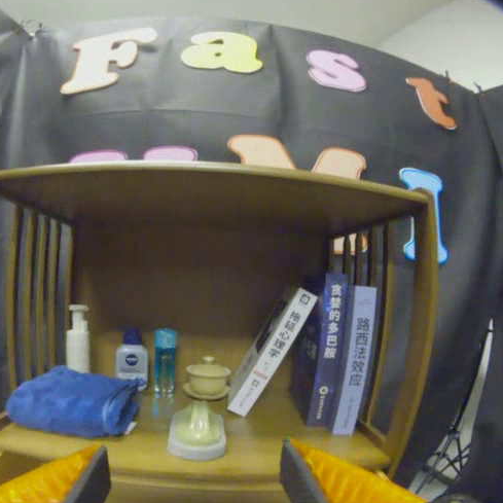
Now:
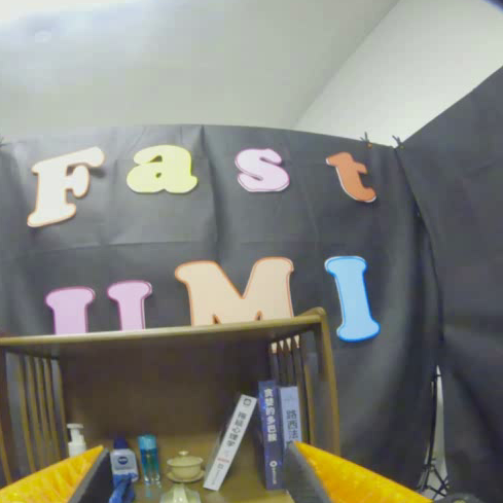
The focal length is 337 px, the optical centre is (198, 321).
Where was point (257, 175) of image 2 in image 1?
[331, 73]
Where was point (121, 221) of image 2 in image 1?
[170, 90]
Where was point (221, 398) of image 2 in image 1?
[267, 294]
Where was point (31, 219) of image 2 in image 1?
[65, 87]
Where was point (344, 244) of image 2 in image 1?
[420, 159]
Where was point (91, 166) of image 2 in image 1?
[140, 42]
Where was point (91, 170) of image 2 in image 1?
[140, 45]
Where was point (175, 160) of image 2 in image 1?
[238, 45]
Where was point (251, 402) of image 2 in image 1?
[310, 301]
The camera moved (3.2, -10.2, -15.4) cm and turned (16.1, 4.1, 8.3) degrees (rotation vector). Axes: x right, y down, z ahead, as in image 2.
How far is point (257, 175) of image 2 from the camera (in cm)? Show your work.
Match in image 1: (331, 73)
Lens distortion: too large to triangulate
Depth: about 110.0 cm
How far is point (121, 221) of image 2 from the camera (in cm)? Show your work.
Match in image 1: (170, 90)
Lens distortion: too large to triangulate
Depth: about 98.5 cm
